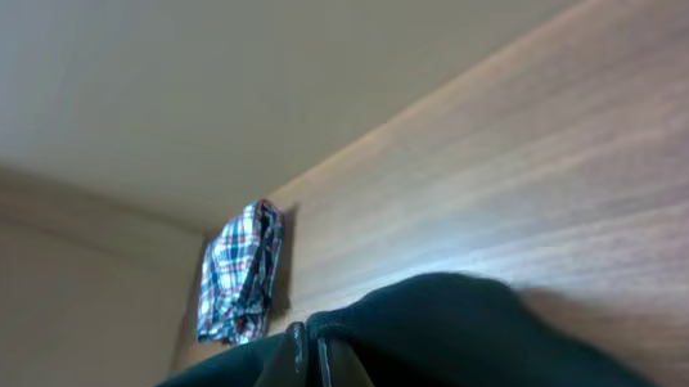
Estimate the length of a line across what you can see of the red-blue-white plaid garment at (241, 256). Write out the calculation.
Real span ≈ 22.7 cm
Endpoints: (227, 340), (250, 204)
Apparent span = sqrt((250 - 227)^2 + (340 - 204)^2) = 138 px
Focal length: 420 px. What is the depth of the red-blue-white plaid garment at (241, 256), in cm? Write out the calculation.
Depth = focal length * real span / apparent span = 420 * 22.7 / 138 = 69.1 cm
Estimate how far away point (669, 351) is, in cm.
25.3
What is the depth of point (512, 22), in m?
0.436
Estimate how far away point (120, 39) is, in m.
0.514
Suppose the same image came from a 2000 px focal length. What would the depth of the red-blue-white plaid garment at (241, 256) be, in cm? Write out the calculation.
Depth = focal length * real span / apparent span = 2000 * 22.7 / 138 = 329.0 cm
